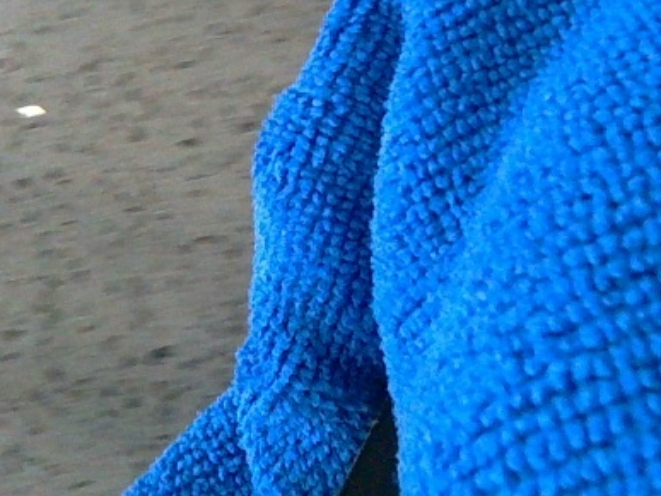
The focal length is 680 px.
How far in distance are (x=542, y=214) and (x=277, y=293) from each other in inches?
1.43

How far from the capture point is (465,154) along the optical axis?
0.071 m

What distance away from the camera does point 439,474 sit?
0.061 m

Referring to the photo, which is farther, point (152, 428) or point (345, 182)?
point (152, 428)

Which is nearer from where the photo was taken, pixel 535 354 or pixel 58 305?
pixel 535 354

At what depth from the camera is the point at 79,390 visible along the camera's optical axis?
126 mm

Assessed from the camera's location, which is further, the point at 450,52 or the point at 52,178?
the point at 52,178

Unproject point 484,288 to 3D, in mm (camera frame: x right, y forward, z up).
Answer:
(14, 63, -4)

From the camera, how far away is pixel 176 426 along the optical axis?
122mm

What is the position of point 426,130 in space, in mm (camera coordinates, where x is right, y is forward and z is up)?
(10, 72, 13)

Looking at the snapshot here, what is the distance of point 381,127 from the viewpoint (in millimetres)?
83

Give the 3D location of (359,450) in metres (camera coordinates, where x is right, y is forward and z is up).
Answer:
(0.004, 0.081, -0.024)

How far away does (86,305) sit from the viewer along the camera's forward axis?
0.129 meters

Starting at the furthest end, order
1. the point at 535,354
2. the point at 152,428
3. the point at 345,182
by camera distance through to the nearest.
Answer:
the point at 152,428, the point at 345,182, the point at 535,354

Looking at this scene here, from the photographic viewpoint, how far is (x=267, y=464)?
0.082m

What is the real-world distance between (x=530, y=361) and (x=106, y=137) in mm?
101

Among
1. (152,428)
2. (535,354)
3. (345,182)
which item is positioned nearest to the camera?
(535,354)

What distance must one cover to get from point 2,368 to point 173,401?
33 millimetres

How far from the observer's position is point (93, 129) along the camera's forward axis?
0.134 metres

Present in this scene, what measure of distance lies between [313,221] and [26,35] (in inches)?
3.60

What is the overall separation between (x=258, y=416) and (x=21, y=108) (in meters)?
0.089

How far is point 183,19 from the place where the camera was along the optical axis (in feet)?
0.438

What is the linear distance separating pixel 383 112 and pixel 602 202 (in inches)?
1.32
